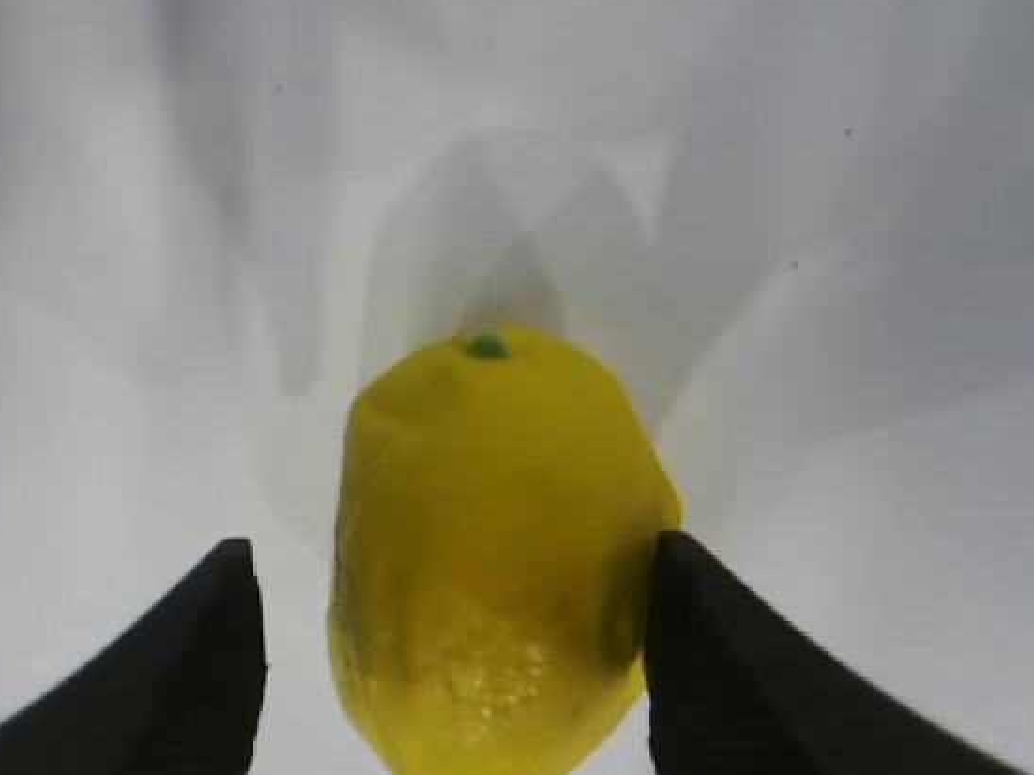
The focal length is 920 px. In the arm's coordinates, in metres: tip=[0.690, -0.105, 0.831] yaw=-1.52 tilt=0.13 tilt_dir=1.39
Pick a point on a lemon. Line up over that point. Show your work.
Lemon: at (490, 575)
Spot straight below the gripper: (447, 600)
Offset right in the picture ≈ 0.006 m
Offset up in the picture ≈ 0.007 m
Picture right, in the arm's axes = (cos(yaw), sin(yaw)) = (cos(-1.52), sin(-1.52)) = (0.051, -0.999)
Picture up, in the arm's axes = (-sin(yaw), cos(yaw)) = (0.999, 0.051)
Move = offset right × picture right + offset up × picture up = 0.006 × (0.051, -0.999) + 0.007 × (0.999, 0.051) = (0.007, -0.006) m
Goal = tip + move = (0.690, -0.105) + (0.007, -0.006) = (0.697, -0.111) m
Length of the move = √(0.007² + (-0.006)²) = 0.009 m
Already lined up (within 0.02 m)? 0.009 < 0.02, so yes
